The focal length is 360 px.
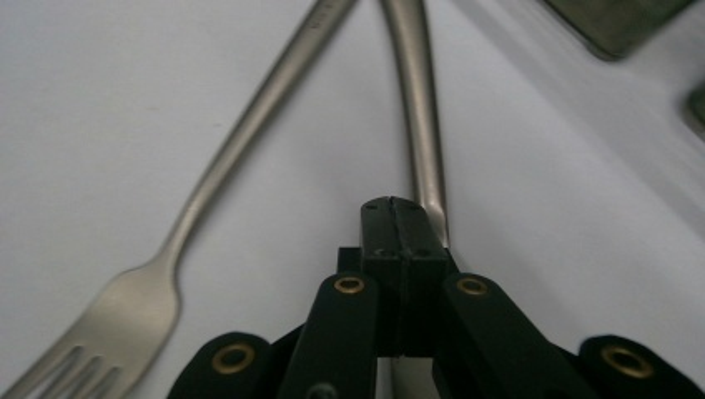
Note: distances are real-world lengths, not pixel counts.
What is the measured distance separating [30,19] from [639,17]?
0.225 metres

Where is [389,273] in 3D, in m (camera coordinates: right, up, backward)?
(0.007, -0.015, -0.072)

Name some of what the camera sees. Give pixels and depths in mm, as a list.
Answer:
- steel utensil handle (421, 100): 126 mm

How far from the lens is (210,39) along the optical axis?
0.422 ft

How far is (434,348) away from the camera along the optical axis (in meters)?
0.073

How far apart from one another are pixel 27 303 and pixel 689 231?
0.203 meters

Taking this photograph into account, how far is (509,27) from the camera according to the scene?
0.139m

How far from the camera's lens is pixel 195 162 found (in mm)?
115

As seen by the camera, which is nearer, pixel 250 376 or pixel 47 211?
pixel 250 376

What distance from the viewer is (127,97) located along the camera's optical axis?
12.0 centimetres

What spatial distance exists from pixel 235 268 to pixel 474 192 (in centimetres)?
7.8

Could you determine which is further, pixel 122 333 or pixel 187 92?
pixel 187 92

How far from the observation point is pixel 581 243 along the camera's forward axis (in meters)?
0.115

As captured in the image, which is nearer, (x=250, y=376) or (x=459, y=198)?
(x=250, y=376)

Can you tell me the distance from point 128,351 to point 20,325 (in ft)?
0.105

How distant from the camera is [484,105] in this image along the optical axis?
12.8 cm

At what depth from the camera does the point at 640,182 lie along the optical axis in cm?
12.3

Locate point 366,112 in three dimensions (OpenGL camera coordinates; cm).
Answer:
(0.5, 3.0, -12.4)
